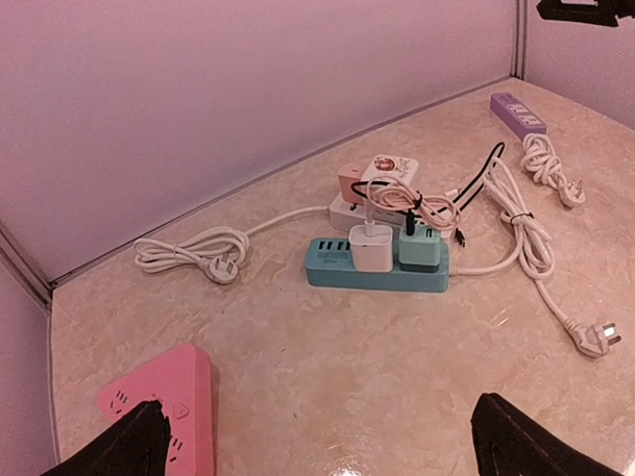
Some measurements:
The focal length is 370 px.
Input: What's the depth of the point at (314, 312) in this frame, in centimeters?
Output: approx. 39.3 cm
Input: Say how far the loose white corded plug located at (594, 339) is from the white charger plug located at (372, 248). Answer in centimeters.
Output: approx. 24.4 cm
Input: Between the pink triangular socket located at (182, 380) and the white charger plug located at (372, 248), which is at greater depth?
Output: the white charger plug
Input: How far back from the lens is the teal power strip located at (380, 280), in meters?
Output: approx. 0.390 m
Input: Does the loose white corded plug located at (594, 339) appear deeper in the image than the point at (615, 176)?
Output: no
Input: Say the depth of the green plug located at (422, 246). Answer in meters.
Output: approx. 0.344 m
